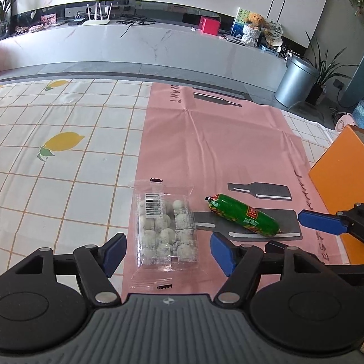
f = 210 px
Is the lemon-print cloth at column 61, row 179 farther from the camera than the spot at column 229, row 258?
Yes.
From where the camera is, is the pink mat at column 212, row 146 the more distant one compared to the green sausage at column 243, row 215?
Yes.
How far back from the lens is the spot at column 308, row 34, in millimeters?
Maybe 1248 mm.
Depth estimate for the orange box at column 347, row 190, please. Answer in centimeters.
About 23.6 cm from the camera.
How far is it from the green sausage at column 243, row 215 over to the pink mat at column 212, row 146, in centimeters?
My estimate is 12.3 cm.
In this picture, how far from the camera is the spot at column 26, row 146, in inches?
Its depth is about 9.0 in.
